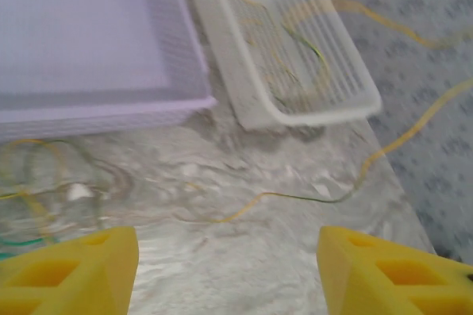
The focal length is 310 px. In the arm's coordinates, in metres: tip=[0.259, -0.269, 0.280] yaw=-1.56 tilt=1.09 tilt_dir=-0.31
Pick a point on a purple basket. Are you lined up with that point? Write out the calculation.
Purple basket: at (82, 46)
Going straight down, the gripper lands at: (84, 293)
Error right in the picture ≈ -0.066 m
Error up in the picture ≈ 0.275 m
Picture right, in the arm's axes = (cos(yaw), sin(yaw)) = (cos(-1.56), sin(-1.56)) = (0.011, -1.000)
Picture up, in the arm's axes = (-sin(yaw), cos(yaw)) = (1.000, 0.011)
Move = error right · picture right + error up · picture up = -0.066 · (0.011, -1.000) + 0.275 · (1.000, 0.011) = (0.274, 0.069) m
New position = tip + move = (0.259, -0.269) + (0.274, 0.069) = (0.533, -0.200) m
Length of the move = √(0.274² + 0.069²) = 0.283 m
Lined up (within 0.02 m)? 0.283 ≥ 0.02, so no
